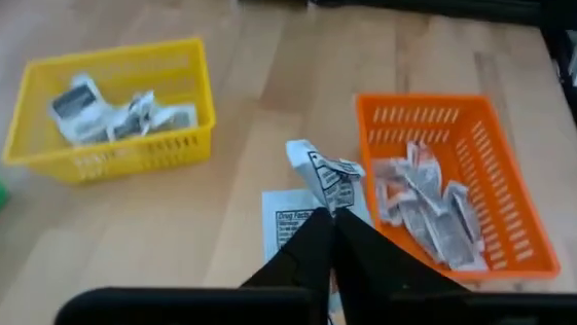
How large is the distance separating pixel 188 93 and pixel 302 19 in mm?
185

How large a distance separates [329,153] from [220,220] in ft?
0.383

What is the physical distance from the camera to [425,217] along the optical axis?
0.264 metres

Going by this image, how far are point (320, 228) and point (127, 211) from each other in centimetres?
24.2

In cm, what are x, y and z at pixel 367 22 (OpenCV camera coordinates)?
(10.2, -18.0, 42.7)

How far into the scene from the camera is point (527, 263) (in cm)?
21.7

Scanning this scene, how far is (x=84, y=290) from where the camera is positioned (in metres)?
0.245

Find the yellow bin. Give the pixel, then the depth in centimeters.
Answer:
[113, 110], 31.8 centimeters

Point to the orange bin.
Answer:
[447,186]

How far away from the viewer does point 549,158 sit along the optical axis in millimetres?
312

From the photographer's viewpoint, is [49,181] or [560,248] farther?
[49,181]

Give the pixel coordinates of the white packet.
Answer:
(326,199)

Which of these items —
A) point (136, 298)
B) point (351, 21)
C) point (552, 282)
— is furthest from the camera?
point (351, 21)

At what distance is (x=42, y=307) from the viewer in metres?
0.240

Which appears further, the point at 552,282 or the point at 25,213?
the point at 25,213

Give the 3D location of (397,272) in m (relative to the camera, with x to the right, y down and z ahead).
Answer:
(0.021, 0.022, 0.064)

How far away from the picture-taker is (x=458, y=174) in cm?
29.6

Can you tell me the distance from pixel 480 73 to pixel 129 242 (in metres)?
0.401

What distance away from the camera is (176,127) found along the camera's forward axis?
29.0cm

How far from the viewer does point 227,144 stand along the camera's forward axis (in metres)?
0.321
